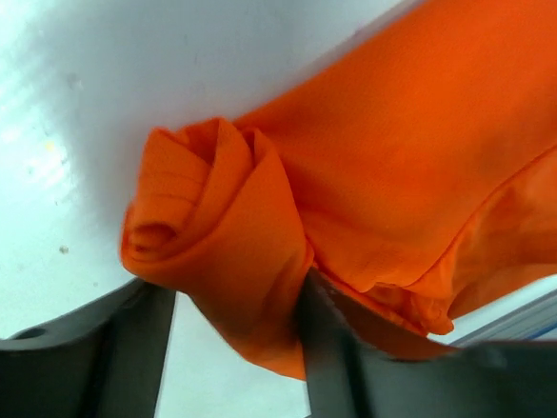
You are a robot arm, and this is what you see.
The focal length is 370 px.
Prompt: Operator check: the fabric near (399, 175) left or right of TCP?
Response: right

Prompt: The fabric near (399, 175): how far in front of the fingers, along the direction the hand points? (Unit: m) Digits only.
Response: 0.019

